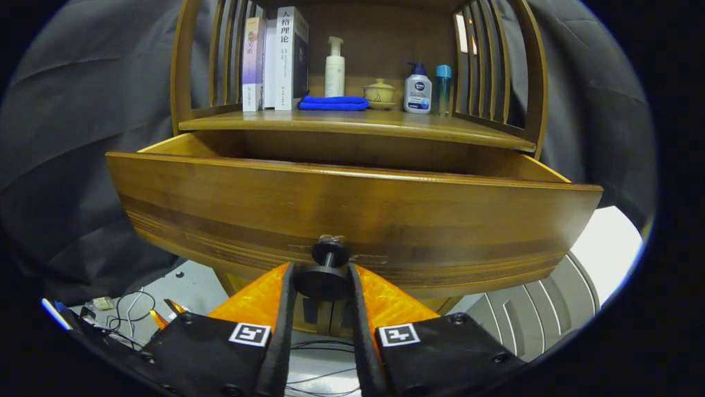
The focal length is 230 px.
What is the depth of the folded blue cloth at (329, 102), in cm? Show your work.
Physical size ≈ 13.6 cm
Endpoints: (299, 102), (368, 104)
Apparent size = √((368 − 299)² + (104 − 102)²) = 69 px
Depth = focal length × physical size / apparent size = 230 × 13.6 / 69 = 45.3 cm
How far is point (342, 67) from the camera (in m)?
0.456
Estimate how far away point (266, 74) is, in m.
0.410
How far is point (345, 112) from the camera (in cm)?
38.7
